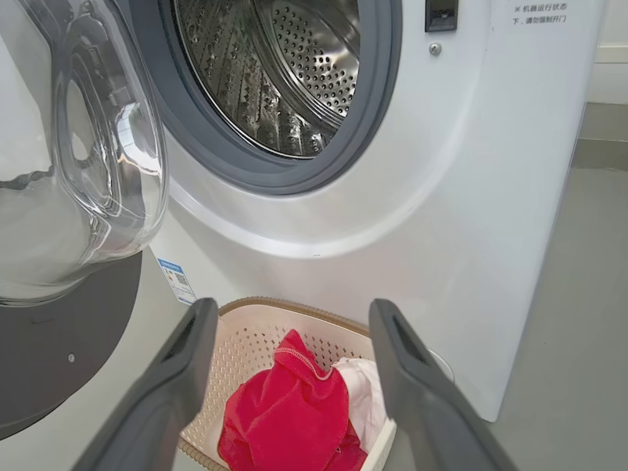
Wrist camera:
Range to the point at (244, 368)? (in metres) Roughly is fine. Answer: 0.59 metres
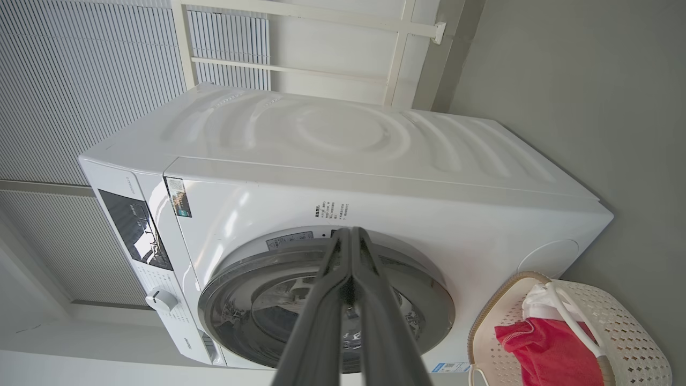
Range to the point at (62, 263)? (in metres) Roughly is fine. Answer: 1.80 metres
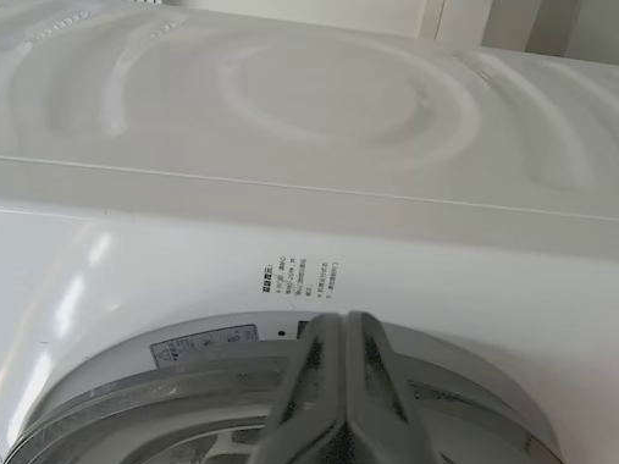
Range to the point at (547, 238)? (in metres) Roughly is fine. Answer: 0.39 metres
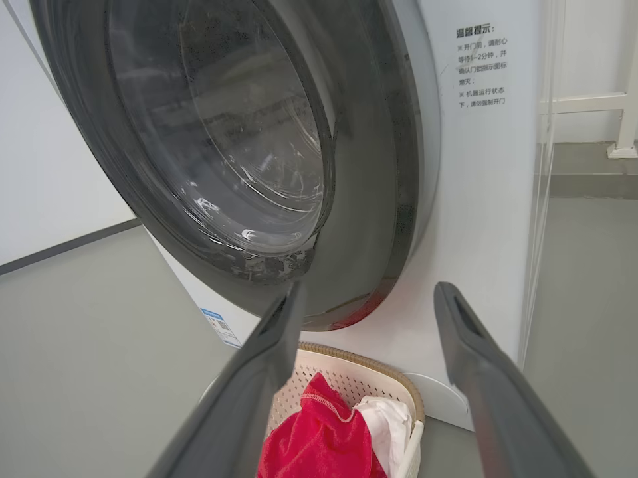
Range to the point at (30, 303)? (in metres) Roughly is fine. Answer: 1.29 metres
